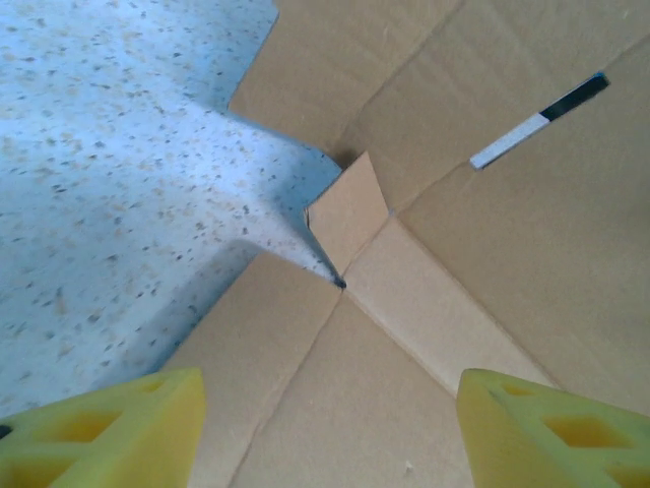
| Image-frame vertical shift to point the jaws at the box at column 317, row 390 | down |
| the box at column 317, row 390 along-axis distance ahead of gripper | 6 cm |
